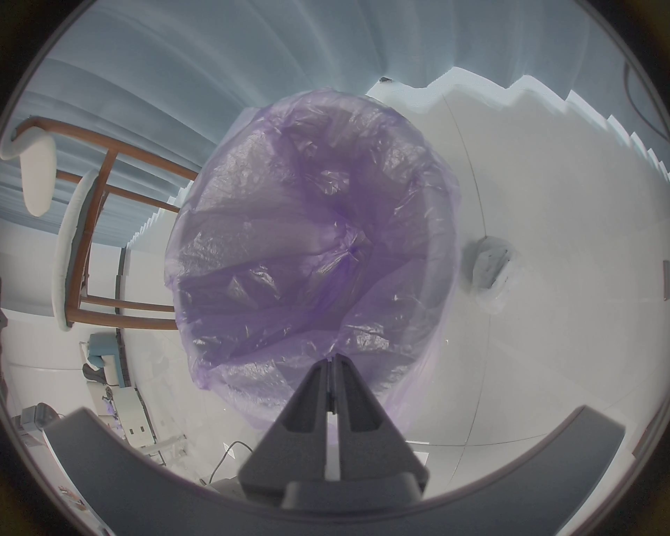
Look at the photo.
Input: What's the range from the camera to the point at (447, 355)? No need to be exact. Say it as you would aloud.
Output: twenty-four centimetres
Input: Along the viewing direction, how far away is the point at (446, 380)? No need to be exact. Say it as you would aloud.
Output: twenty-three centimetres
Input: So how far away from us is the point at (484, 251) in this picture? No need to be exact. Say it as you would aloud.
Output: twenty-three centimetres
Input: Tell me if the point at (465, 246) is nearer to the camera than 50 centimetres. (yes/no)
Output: yes
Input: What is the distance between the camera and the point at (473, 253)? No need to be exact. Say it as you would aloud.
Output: twenty-five centimetres
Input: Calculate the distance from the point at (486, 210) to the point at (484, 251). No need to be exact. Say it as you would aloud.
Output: eight centimetres
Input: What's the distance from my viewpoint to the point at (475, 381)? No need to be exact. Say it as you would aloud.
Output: twenty-one centimetres
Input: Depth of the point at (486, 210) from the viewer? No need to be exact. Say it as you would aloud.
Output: twenty-four centimetres
